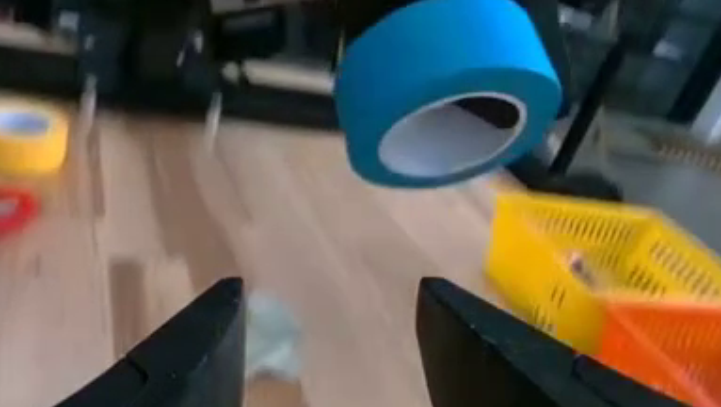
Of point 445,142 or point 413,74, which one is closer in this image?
point 413,74

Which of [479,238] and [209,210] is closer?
[209,210]

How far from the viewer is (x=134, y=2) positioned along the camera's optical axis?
47.3 cm

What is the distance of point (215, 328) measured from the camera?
8.2 centimetres

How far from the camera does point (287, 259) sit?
1.282ft

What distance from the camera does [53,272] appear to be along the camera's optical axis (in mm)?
307

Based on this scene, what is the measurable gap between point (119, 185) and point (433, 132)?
0.288 meters

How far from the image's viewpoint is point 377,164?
0.583ft

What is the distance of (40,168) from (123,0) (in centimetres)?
17.4

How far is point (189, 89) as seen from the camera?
0.522 m

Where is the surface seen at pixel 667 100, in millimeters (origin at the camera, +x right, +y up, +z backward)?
(2020, 686, -4303)

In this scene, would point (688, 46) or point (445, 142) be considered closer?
point (445, 142)

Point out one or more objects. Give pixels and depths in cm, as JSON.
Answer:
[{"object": "roll", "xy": [450, 81], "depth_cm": 15.1}]

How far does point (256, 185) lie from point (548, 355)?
40.4 centimetres

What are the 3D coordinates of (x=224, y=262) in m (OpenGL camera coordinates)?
(-0.083, -0.036, -0.365)

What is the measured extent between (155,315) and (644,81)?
14.914 ft

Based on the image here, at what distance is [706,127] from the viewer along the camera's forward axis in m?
4.187

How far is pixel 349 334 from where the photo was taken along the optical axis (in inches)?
13.58
